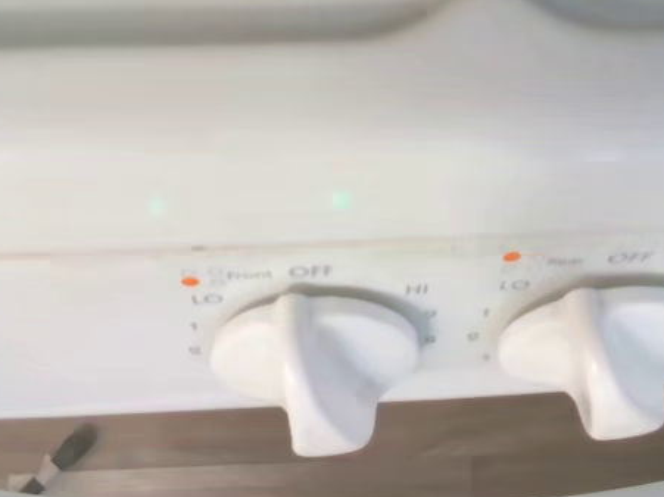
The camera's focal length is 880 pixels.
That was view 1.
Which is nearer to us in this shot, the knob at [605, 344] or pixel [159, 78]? pixel [159, 78]
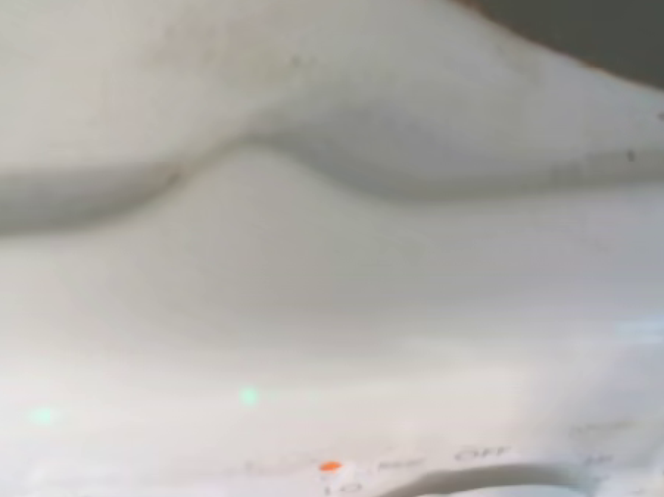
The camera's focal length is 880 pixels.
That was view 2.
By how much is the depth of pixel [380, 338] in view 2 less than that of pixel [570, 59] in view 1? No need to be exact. 41 millimetres
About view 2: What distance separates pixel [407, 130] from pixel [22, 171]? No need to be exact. about 57 millimetres
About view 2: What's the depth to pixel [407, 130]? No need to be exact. about 136 millimetres
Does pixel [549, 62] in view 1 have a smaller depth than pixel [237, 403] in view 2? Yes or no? no
